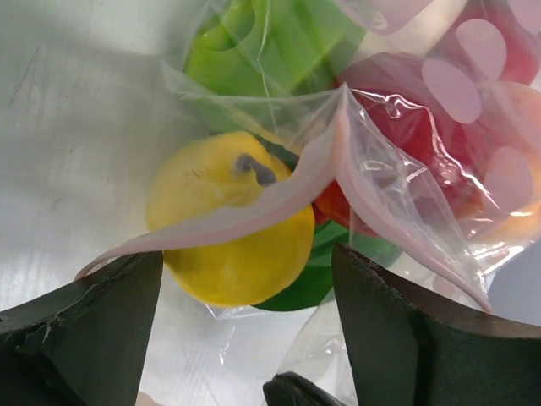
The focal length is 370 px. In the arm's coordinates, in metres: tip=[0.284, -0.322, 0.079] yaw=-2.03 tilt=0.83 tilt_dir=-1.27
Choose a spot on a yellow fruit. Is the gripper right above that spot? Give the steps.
Yellow fruit: at (243, 269)
Going straight down, the gripper lands at: (240, 253)
Error right in the picture ≈ -0.010 m
Error up in the picture ≈ 0.003 m
Picture right, in the arm's axes = (cos(yaw), sin(yaw)) = (cos(-2.03), sin(-2.03)) = (-0.443, -0.896)
Picture up, in the arm's axes = (-sin(yaw), cos(yaw)) = (0.896, -0.443)
Move = error right × picture right + error up × picture up = -0.010 × (-0.443, -0.896) + 0.003 × (0.896, -0.443) = (0.007, 0.008) m
New position = tip + move = (0.284, -0.322) + (0.007, 0.008) = (0.291, -0.314) m
Distance to move = √(0.007² + 0.008²) = 0.011 m
Lined up (within 0.02 m)? 0.011 < 0.02, so yes
